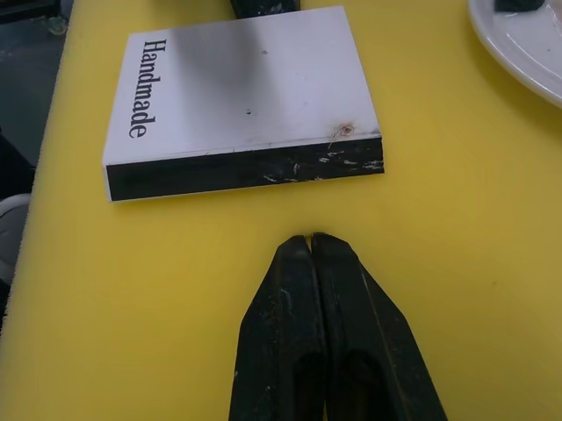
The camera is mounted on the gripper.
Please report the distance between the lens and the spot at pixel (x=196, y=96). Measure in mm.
116
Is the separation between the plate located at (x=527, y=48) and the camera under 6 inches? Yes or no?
yes
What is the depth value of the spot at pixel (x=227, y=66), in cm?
12.1
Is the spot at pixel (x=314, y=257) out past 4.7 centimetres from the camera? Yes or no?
yes
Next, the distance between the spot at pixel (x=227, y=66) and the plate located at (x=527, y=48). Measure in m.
0.097
